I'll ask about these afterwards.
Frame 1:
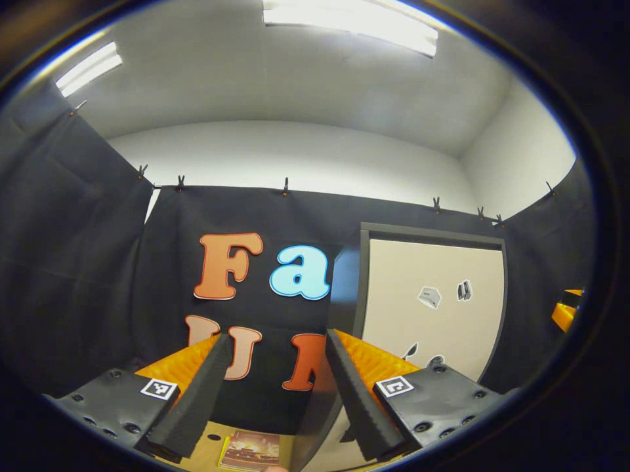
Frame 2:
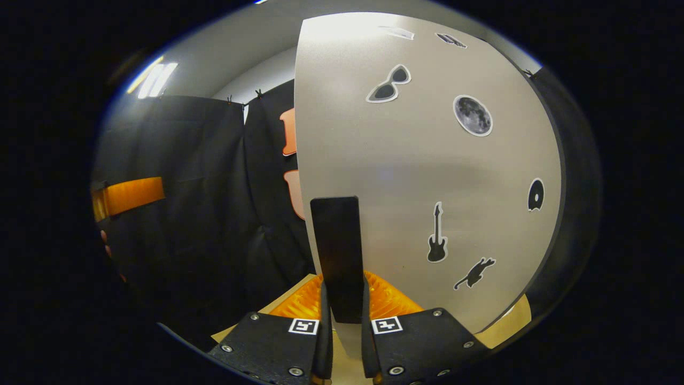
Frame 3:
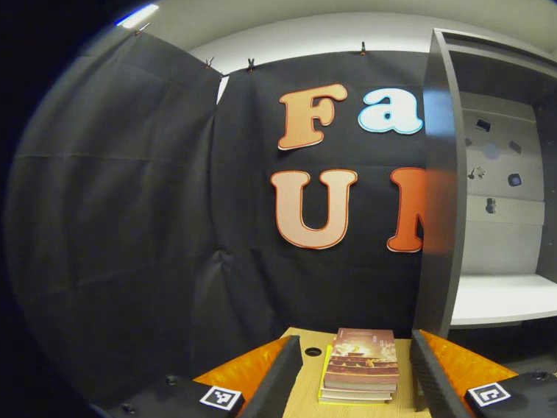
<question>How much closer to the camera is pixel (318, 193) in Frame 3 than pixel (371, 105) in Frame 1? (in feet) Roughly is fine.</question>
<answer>2 feet.</answer>
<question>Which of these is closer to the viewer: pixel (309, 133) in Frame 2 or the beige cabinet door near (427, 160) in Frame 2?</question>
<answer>The beige cabinet door near (427, 160) in Frame 2.</answer>
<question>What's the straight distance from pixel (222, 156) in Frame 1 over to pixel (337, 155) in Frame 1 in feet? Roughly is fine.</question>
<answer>3 feet.</answer>
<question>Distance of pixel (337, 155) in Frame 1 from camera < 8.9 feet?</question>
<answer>Yep.</answer>
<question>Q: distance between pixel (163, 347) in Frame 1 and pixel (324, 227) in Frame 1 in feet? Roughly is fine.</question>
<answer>3 feet.</answer>
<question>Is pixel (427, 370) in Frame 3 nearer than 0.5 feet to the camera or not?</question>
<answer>Yep.</answer>
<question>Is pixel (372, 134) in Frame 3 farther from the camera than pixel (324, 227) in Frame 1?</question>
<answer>Nope.</answer>
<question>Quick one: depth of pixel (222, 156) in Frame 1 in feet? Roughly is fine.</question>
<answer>4 feet.</answer>
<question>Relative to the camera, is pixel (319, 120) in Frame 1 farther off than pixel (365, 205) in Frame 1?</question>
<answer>Yep.</answer>
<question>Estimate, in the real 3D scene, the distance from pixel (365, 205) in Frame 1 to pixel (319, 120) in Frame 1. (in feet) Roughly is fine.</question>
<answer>4 feet.</answer>
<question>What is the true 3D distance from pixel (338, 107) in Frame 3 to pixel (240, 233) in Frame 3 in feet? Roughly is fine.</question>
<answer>2 feet.</answer>
